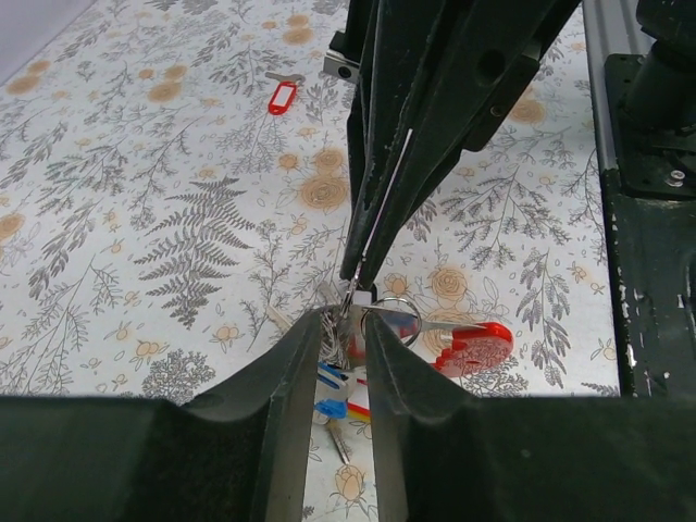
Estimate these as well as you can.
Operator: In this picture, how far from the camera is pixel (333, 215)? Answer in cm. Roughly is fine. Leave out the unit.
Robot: 36
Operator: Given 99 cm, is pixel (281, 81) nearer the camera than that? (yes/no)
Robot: Yes
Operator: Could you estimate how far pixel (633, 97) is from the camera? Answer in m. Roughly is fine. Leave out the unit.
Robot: 0.37
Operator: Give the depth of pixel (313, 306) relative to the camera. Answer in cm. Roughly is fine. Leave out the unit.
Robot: 32
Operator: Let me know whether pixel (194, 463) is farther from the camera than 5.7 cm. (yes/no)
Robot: No
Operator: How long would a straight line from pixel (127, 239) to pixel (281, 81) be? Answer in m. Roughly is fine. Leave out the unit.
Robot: 0.25
